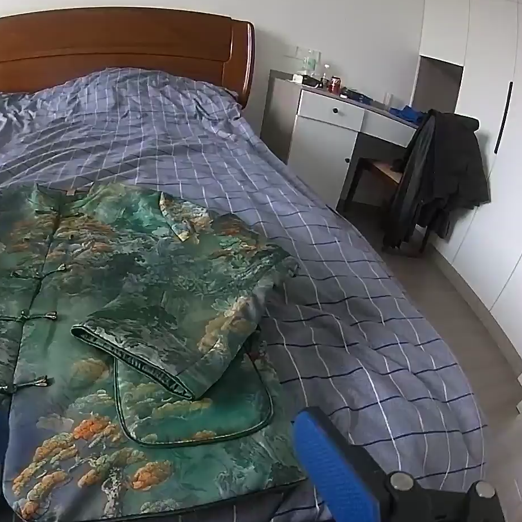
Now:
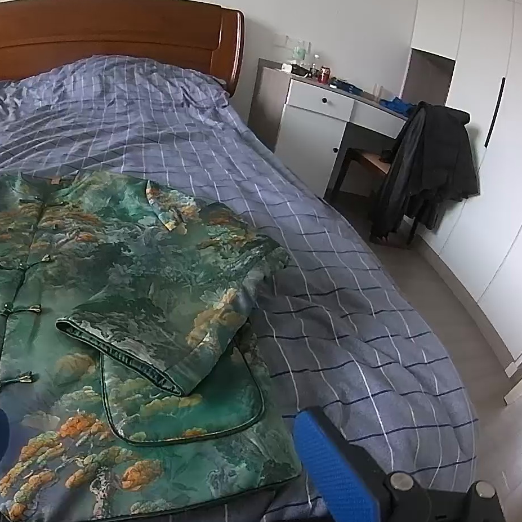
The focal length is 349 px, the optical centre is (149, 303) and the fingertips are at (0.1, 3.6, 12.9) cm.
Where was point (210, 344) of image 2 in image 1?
[221, 350]
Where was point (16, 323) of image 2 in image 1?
[32, 329]
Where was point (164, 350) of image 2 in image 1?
[176, 355]
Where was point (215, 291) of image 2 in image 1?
[226, 300]
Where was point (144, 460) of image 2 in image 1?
[155, 461]
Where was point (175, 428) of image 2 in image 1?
[185, 431]
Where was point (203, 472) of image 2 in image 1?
[212, 473]
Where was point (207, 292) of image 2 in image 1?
[218, 300]
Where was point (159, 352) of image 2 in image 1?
[171, 357]
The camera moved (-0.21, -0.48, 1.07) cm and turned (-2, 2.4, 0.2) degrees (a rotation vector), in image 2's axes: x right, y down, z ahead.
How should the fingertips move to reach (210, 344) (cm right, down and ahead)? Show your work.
In image 1: (221, 350)
Lens distortion: small
Corrected for the turn = (221, 350) rotated by (2, -2.4, -0.2) degrees = (206, 337)
Disparity in y = 337 - 344 = -7 px, too small to triangulate
Estimated depth ≈ 30.7 cm
Right of the camera ≈ 5.5 cm
Down from the camera ≈ 3.7 cm
From the fingertips = (right, down, depth) - fingertips = (5.5, 3.7, 30.7) - (0.1, 3.6, 12.9) = (5.4, 0.1, 17.8) cm
Would the fingertips close on that exact spot? no
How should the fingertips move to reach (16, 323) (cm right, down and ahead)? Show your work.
In image 1: (32, 329)
Lens distortion: small
Corrected for the turn = (32, 329) rotated by (2, -2.4, -0.2) degrees = (16, 318)
Disparity in y = 318 - 323 = -5 px, too small to triangulate
Estimated depth ≈ 34.9 cm
Right of the camera ≈ -14.0 cm
Down from the camera ≈ 2.1 cm
From the fingertips = (right, down, depth) - fingertips = (-14.0, 2.1, 34.9) - (0.1, 3.6, 12.9) = (-14.1, -1.5, 22.0) cm
Would the fingertips close on that exact spot? no
